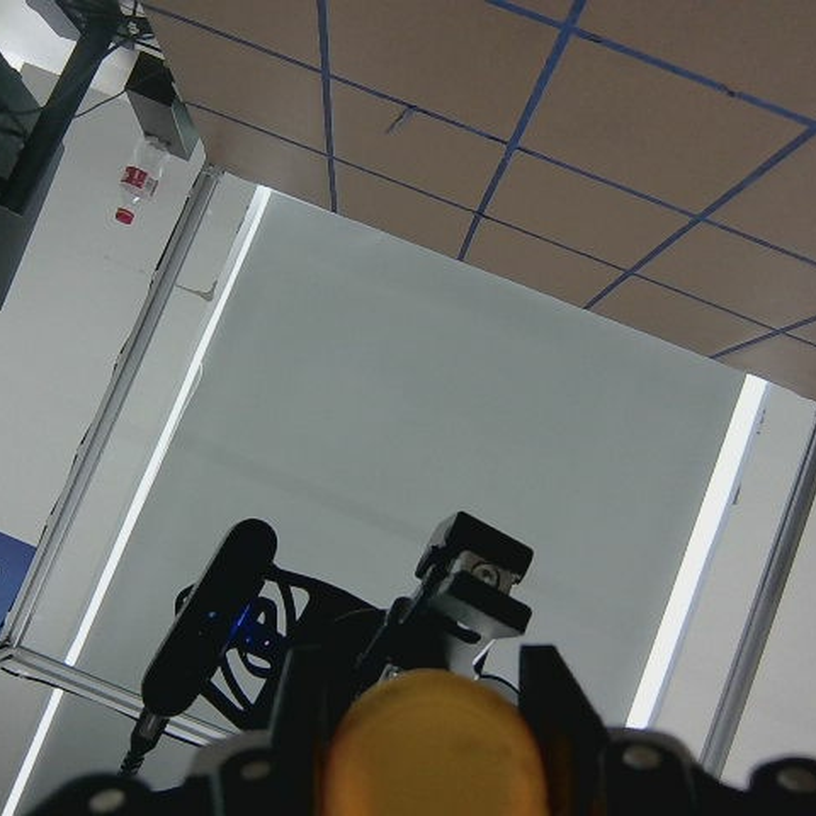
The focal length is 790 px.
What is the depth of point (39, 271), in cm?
247.9
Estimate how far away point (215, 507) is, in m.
2.485
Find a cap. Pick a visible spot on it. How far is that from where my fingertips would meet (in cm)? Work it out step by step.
Where the fingertips would meet: pixel (425, 698), depth ≈ 16.0 cm
Cap: pixel (434, 748), depth ≈ 13.2 cm
Forward = object depth − fingertip depth = 13.2 − 16.0 = -2.8 cm
Right of the fingertips ≈ 0.0 cm
Down from the fingertips ≈ -0.2 cm
Total distance = √(forward² + right² + down²) = √((-2.8)² + 0.0² + (-0.2)²) = 2.8 cm
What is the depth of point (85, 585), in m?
2.471
